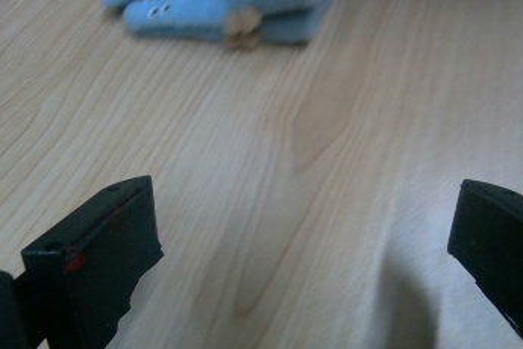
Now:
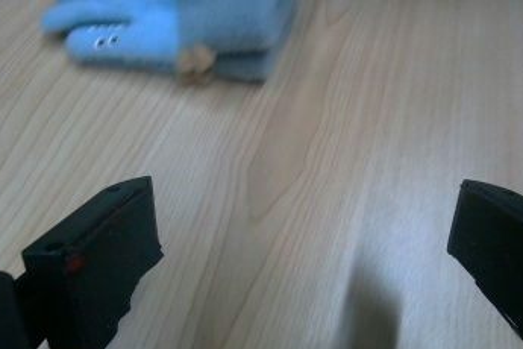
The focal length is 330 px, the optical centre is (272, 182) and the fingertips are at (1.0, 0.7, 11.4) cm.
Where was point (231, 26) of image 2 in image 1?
out of view
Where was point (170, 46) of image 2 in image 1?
[219, 10]
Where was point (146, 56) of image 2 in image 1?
[196, 22]
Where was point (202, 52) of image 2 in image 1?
[248, 13]
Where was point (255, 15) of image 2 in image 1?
out of view
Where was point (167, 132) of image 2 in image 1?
[215, 92]
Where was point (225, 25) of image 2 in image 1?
out of view
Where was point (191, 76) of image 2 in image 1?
[238, 39]
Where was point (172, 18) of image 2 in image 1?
out of view
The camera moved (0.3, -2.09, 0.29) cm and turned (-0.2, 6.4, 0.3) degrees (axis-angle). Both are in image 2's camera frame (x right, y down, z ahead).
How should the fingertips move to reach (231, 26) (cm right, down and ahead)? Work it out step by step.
In image 1: out of view, so can't triangulate
Depth ≈ 13.8 cm
Right of the camera = (x - centre x) × depth / focal length = (231 - 272) × 13.8 / 330 = -1.7 cm
Down from the camera = (y - centre y) × depth / focal length = (26 - 182) × 13.8 / 330 = -6.5 cm
From the fingertips = (right, down, depth) - fingertips = (-1.7, -6.5, 13.8) - (1.0, 0.7, 11.4) = (-2.7, -7.2, 2.4) cm
Between the fingers? no
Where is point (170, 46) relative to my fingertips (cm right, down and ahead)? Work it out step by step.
In image 1: (219, 10)
Lens distortion: small
Corrected for the turn = (219, 10) rotated by (0.2, -6.4, -0.3) degrees = (179, 5)
Parallax in y = 5 - 46 = -41 px
Pixels from centre = 5 - 182 = -177 px
Depth = (focal length × move down - pixels from centre × move ahead) / parallax = (330 × (-2.09) - (-177) × 0.29) / (-41) = (-689.7 - (-51.33)) / (-41) = -638.37 / (-41) = 15.6 cm
Right of the camera = (x - centre x) × depth / focal length = (170 - 272) × 15.6 / 330 = -4.8 cm
Down from the camera = (y - centre y) × depth / focal length = (46 - 182) × 15.6 / 330 = -6.4 cm
From the fingertips = (right, down, depth) - fingertips = (-4.8, -6.4, 15.6) - (1.0, 0.7, 11.4) = (-5.8, -7.1, 4.2) cm
Between the fingers? no
